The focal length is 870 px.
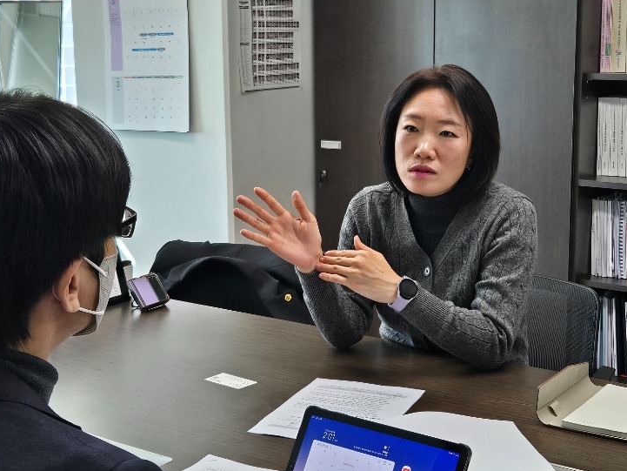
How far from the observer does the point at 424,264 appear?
201 cm

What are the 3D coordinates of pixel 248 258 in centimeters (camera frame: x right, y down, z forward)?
(-21, 7, 283)

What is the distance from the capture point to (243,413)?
1573 mm

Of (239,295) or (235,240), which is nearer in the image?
(239,295)

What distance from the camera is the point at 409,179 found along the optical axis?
6.62 ft

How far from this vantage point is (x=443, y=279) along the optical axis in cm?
199

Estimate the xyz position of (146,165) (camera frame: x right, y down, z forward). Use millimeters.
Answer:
(-717, -299, 3741)

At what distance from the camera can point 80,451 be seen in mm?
823

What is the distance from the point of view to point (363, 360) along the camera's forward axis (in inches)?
72.3

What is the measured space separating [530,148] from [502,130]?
131 mm

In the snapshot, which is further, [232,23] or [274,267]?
[232,23]

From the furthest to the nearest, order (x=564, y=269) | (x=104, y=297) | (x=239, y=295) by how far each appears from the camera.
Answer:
1. (x=564, y=269)
2. (x=239, y=295)
3. (x=104, y=297)

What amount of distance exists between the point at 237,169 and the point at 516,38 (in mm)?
1218

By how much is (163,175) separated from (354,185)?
84 centimetres

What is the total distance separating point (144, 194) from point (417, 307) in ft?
7.39

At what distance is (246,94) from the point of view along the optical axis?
3.60 m

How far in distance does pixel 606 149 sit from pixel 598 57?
0.34m

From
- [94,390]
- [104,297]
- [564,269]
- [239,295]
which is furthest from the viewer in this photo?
[564,269]

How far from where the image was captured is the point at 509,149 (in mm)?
3365

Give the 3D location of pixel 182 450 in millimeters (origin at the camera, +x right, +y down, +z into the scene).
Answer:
(-216, 353, 1435)

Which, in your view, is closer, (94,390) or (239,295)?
(94,390)

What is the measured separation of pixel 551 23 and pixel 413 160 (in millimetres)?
1476

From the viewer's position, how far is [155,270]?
9.85 ft
